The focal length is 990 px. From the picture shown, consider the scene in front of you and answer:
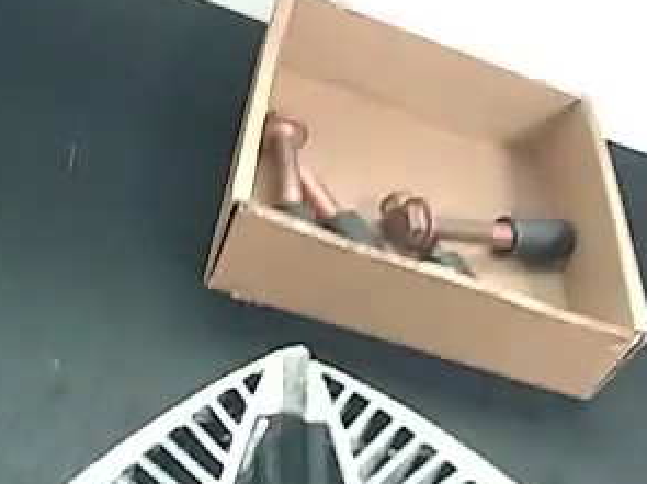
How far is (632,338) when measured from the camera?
16.10 inches

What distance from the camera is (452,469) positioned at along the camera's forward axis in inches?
4.24

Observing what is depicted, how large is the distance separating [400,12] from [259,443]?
20.23 inches

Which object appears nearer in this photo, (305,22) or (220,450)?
(220,450)

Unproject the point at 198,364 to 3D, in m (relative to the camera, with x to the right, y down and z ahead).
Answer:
(-0.046, 0.045, 0.371)

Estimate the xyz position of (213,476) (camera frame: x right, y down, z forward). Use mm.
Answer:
(-12, 25, 108)

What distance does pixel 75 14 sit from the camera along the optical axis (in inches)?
22.83

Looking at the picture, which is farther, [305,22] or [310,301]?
[305,22]

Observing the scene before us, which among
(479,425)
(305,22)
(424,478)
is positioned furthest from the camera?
(305,22)

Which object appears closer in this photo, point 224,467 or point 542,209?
point 224,467

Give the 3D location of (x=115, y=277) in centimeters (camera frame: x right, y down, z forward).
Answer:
(-8.1, 1.4, 39.7)

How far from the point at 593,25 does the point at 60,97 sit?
1.035 ft

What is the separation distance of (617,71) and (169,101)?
0.283 metres

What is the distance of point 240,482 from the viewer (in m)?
0.109

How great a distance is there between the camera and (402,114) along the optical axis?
0.589m

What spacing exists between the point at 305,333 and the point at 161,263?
6.6 cm

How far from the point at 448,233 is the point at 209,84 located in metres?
0.168

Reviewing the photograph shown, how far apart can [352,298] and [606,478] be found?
12.6 cm

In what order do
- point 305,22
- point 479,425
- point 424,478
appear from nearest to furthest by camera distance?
point 424,478 < point 479,425 < point 305,22

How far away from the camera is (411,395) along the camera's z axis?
400 mm

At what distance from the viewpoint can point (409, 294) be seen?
406 mm

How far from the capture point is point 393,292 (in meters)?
0.405

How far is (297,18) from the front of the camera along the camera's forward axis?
568 mm
